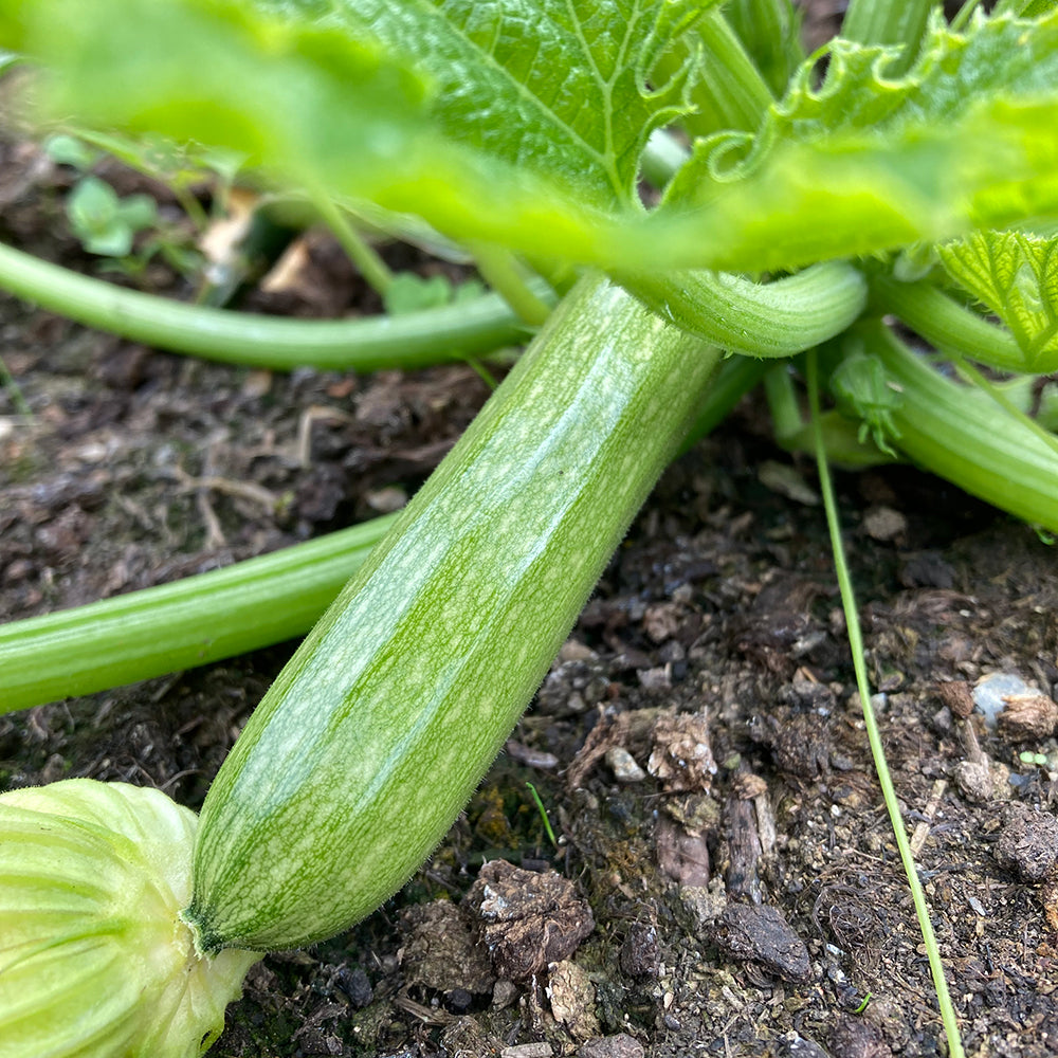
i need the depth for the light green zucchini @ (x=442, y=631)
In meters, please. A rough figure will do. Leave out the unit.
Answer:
0.32
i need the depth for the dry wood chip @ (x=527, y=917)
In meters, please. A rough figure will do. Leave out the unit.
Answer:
0.33
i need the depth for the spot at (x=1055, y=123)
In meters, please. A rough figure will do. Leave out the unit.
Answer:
0.22
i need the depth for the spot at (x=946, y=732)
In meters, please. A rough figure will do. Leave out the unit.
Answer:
0.36
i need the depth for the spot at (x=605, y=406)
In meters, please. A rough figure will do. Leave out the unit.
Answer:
0.34
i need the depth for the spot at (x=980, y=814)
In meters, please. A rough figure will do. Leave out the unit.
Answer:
0.34
